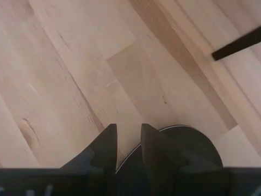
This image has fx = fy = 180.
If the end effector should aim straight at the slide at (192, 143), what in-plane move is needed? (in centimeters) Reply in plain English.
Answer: Move 7.2 cm right and 5.4 cm down to align with the slide at (192, 143).
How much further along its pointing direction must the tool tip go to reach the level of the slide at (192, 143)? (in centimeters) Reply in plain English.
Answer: Around 6.5 cm to go.
